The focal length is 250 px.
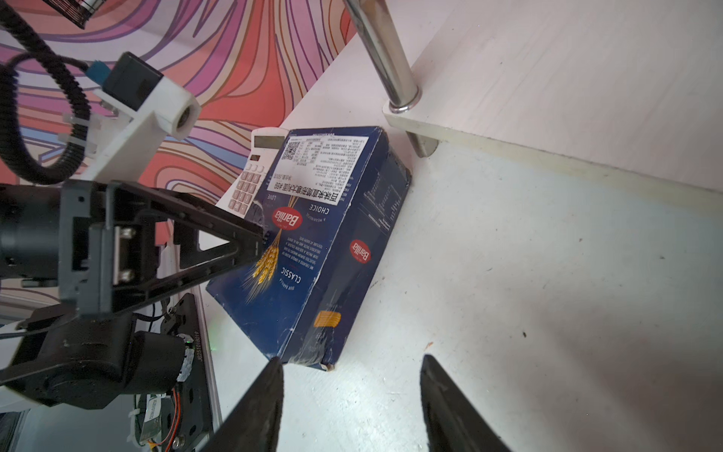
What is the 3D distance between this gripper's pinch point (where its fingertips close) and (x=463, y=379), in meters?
0.123

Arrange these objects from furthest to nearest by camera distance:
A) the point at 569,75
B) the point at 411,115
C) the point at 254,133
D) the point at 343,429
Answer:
1. the point at 254,133
2. the point at 411,115
3. the point at 343,429
4. the point at 569,75

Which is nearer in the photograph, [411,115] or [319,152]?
[411,115]

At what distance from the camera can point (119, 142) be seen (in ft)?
0.550

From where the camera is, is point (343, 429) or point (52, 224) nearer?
point (52, 224)

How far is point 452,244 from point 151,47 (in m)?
0.504

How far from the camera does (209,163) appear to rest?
503mm

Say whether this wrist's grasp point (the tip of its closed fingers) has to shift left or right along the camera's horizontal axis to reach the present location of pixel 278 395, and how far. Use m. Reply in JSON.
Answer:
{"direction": "left", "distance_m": 0.024}

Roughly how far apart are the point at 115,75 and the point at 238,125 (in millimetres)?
342

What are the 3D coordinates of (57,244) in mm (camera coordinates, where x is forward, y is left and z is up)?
(155, 179, -11)

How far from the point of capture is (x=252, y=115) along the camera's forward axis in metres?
0.500

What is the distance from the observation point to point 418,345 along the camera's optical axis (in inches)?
7.83

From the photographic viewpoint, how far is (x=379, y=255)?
24.8 centimetres

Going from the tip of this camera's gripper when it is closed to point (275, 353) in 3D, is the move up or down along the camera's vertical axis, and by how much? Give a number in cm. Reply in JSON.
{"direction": "down", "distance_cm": 3.5}

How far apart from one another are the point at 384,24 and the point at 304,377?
28.3 cm

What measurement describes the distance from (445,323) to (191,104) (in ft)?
0.835

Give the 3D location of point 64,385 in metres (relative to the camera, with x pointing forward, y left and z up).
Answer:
(0.229, 0.260, -0.136)

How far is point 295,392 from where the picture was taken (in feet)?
0.774

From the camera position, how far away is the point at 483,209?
22.1 centimetres

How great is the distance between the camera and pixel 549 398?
5.95 inches

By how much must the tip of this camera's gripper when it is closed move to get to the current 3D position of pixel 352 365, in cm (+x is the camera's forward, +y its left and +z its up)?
(12.4, -0.2, -6.2)

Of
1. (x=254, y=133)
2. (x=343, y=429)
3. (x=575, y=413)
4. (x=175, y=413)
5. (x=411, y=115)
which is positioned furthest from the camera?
(x=254, y=133)

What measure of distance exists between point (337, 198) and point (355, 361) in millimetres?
132

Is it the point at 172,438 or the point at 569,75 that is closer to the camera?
the point at 569,75

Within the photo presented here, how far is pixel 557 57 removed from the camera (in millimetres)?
175

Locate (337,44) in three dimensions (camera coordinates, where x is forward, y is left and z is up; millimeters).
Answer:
(528, 24, 352)

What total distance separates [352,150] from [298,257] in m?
0.102
